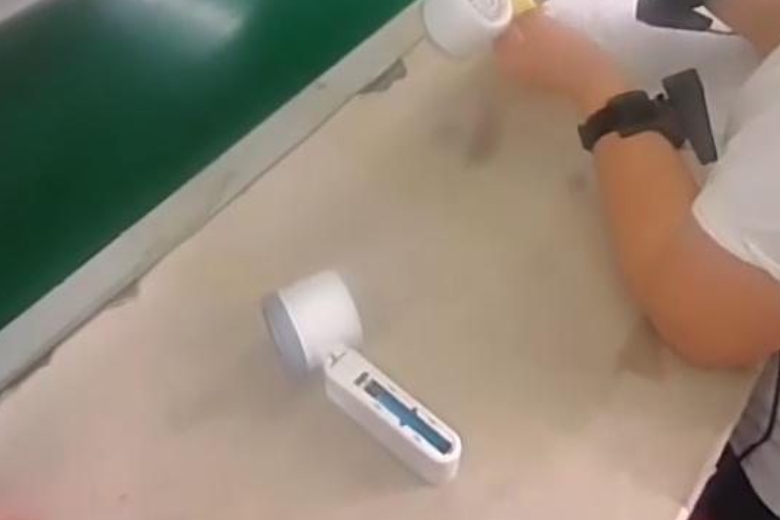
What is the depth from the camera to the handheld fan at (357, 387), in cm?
52.4
